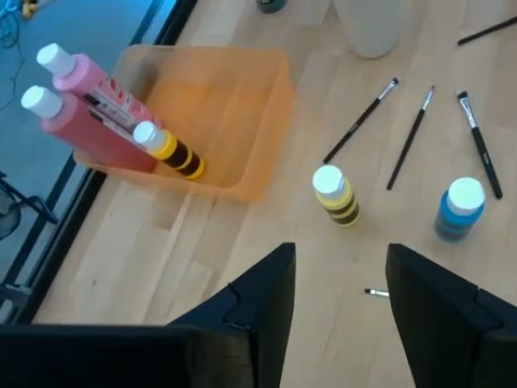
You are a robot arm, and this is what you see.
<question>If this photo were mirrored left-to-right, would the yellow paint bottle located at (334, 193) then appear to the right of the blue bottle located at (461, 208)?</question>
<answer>Yes.</answer>
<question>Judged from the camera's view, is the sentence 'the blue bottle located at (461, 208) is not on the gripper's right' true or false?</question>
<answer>False.</answer>
